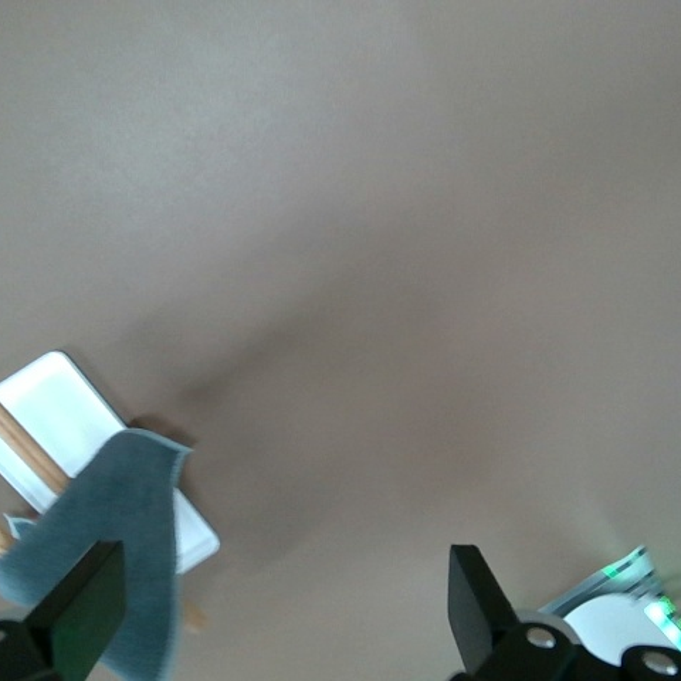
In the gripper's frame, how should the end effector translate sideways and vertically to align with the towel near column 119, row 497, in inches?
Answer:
Left 5.1 in, down 2.3 in
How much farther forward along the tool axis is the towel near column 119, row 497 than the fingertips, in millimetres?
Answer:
Around 203 mm
